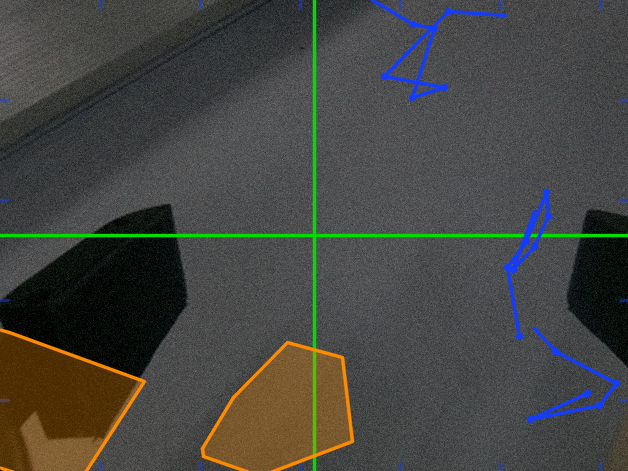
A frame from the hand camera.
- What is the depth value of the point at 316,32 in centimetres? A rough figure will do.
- Its depth is about 23 centimeters.
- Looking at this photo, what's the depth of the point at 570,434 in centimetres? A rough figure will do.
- The point at 570,434 sits about 12 centimeters away.
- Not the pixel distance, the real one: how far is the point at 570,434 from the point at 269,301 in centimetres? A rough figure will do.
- ~10 centimeters
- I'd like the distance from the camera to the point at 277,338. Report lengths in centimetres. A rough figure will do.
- That's 14 centimeters.
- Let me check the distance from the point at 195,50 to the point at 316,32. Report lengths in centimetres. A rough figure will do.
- Somewhere around 6 centimeters.
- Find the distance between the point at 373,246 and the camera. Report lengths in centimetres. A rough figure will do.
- I'd say 16 centimeters.
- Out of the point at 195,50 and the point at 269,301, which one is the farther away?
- That would be the point at 195,50.
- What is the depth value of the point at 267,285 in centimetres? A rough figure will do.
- The depth is 15 centimeters.
